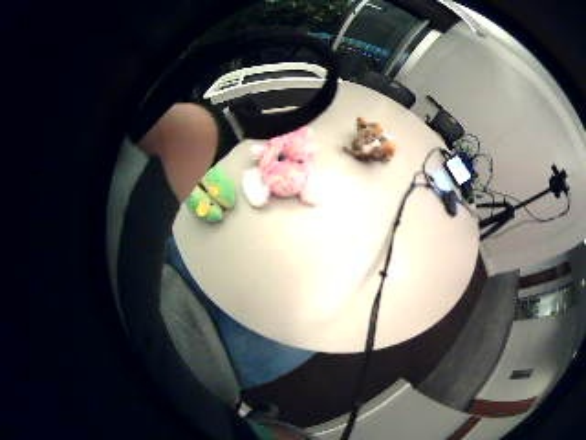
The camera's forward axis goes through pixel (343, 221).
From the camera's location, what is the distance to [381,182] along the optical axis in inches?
14.05

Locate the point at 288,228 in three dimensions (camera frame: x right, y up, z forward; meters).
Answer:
(-0.094, -0.011, 0.247)

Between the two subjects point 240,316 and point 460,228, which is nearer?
point 240,316

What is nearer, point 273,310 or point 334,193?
point 273,310

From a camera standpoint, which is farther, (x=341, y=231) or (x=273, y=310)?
(x=341, y=231)

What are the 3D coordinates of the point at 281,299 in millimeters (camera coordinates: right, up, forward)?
(-97, -121, 200)

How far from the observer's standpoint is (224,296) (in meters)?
0.169

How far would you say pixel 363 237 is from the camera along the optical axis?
28.5 cm

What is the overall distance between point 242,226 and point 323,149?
0.250m

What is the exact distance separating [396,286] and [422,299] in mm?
80

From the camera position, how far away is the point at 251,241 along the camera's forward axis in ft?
0.718

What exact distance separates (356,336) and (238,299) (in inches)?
7.98

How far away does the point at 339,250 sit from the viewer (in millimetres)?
262

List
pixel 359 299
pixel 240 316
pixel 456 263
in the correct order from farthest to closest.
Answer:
pixel 456 263
pixel 359 299
pixel 240 316

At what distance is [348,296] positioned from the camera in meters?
0.236

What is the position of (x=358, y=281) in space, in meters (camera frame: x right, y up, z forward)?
(0.025, -0.105, 0.250)

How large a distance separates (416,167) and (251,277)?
53.3 cm

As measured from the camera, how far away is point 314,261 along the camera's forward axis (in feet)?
0.789

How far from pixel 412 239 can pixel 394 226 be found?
0.059 m

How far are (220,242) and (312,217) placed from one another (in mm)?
174

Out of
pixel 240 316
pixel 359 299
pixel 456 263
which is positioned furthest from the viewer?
pixel 456 263

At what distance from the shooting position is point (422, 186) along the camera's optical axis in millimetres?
413

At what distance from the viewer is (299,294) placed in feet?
0.698
